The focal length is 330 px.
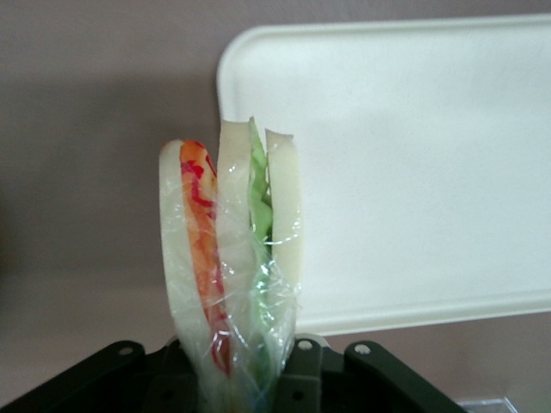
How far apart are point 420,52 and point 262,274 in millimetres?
215

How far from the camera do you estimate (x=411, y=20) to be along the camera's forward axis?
8.95 inches

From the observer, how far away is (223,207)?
10.9 centimetres

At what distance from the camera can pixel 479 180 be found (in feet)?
0.932

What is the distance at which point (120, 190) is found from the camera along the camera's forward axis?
0.845ft

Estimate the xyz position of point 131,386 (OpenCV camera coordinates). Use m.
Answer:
(-0.042, 0.051, 0.096)

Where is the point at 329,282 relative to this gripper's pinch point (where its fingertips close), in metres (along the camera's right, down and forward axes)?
(0.060, 0.014, 0.145)

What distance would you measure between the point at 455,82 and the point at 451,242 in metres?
0.142

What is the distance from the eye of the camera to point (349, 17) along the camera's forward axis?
8.77 inches

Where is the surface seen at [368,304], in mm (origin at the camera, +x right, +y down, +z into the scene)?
(89, 91, 326)

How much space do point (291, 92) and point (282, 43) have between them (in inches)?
1.26

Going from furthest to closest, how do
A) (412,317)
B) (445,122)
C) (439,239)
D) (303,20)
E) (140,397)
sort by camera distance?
(412,317) → (439,239) → (445,122) → (303,20) → (140,397)

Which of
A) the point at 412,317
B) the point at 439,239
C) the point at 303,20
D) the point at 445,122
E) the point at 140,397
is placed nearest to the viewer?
the point at 140,397

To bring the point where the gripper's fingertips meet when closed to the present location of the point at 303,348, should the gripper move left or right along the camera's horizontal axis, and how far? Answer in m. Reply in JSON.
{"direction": "right", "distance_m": 0.021}

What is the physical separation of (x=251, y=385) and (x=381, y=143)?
216 millimetres

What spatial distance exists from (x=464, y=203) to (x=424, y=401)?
253mm

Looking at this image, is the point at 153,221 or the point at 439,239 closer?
the point at 153,221

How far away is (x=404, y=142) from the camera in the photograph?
0.263 m

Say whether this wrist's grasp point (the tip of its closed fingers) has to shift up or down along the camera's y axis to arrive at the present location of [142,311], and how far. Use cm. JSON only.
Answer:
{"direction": "down", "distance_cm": 4.1}

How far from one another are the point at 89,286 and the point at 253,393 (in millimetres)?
258

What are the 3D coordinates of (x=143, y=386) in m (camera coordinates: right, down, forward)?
(-0.039, 0.051, 0.097)

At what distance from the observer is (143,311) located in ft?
1.009

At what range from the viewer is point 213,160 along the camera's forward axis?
251mm

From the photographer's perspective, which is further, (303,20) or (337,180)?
(337,180)

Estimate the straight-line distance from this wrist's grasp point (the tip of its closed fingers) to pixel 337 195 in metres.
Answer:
0.142

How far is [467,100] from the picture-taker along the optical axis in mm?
254

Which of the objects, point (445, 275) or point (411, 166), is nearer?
point (411, 166)
